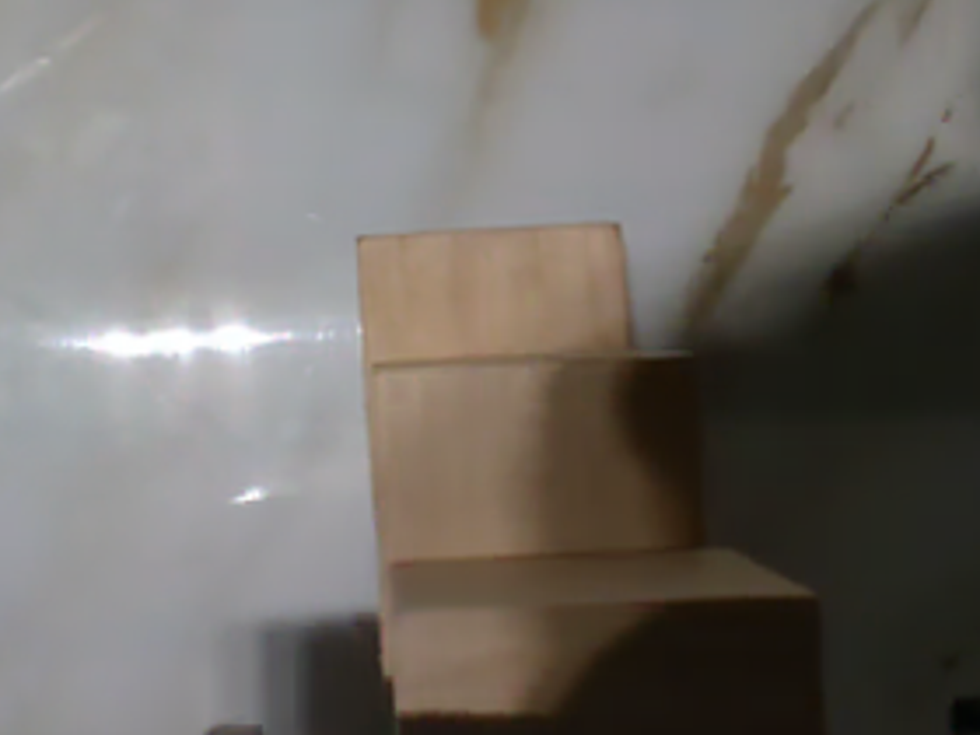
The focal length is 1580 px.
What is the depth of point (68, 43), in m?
0.333
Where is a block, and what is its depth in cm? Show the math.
Pixel: (516, 463)
Opposite edges: (372, 465), (694, 448)
Size in pixels = sqrt((694 - 372)^2 + (465 - 448)^2) = 322 px
Real size: about 4.8 cm
Distance from the camera = focal length * real size / size in pixels = 1580 * 4.8 / 322 = 23.6 cm
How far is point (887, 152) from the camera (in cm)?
32.9
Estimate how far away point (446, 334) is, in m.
0.283
